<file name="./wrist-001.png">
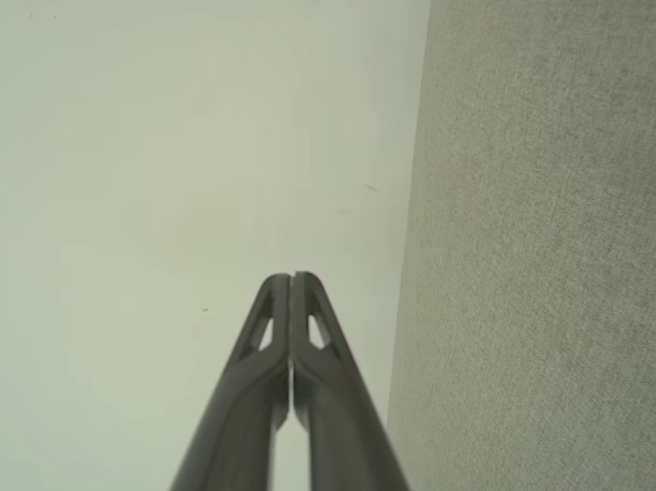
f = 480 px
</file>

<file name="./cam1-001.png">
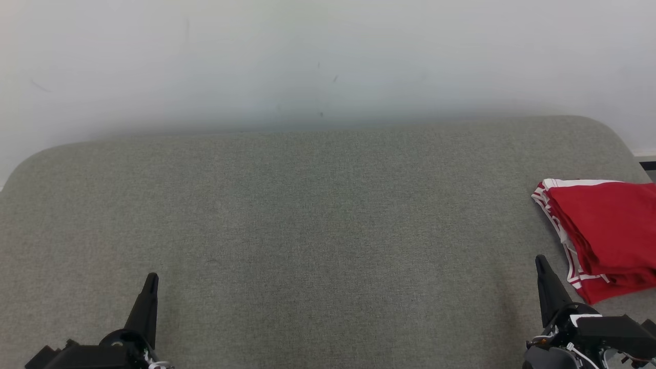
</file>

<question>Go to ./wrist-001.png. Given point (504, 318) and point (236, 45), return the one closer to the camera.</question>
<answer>Point (504, 318), I think.</answer>
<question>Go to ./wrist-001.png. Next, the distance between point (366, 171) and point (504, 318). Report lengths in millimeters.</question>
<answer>Roughly 388 mm.</answer>
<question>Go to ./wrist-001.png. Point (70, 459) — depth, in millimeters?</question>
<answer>The camera is 702 mm from point (70, 459).</answer>
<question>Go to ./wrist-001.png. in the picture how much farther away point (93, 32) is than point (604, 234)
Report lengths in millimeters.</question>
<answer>Close to 349 mm.</answer>
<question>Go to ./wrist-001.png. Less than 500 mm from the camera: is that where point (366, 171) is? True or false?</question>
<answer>false</answer>
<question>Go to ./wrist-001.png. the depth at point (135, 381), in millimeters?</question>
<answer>It's 700 mm away.</answer>
